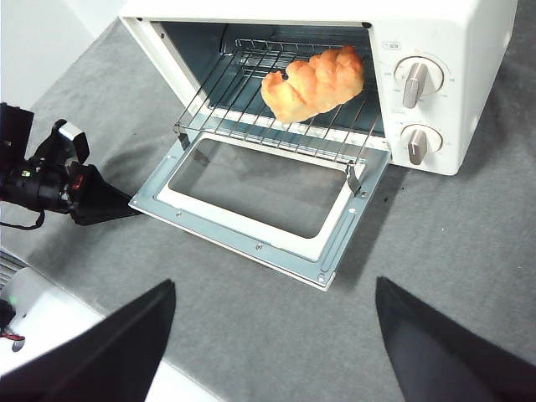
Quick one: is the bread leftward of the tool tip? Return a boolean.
False
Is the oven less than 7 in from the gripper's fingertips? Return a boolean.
False
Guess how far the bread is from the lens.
Approx. 14.8 in
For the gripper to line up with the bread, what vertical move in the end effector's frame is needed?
1.7 in up
